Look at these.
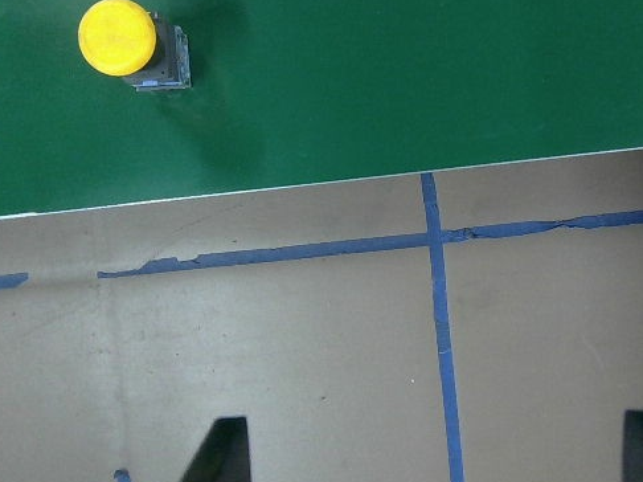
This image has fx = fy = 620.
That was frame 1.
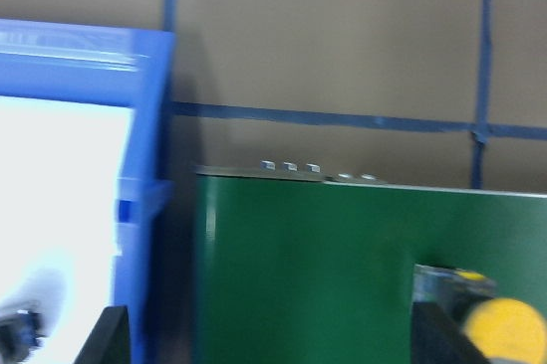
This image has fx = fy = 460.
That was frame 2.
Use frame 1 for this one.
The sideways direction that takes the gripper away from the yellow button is right.
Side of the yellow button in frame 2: right.
